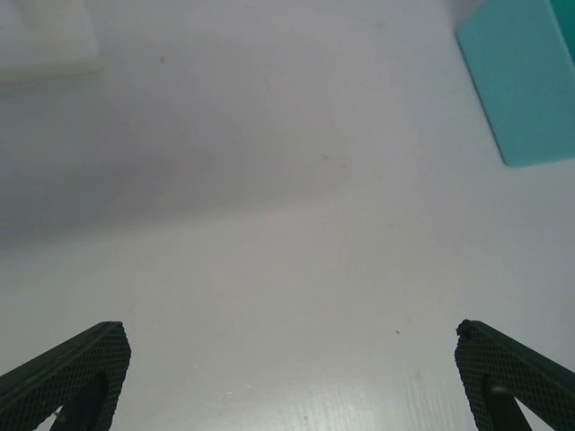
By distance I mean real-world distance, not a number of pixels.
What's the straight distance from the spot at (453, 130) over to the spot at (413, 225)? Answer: 91 millimeters
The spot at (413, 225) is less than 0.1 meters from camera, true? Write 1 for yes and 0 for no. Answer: 0
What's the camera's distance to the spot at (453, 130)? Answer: 282 millimeters
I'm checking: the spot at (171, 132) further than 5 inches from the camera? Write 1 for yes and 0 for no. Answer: 1
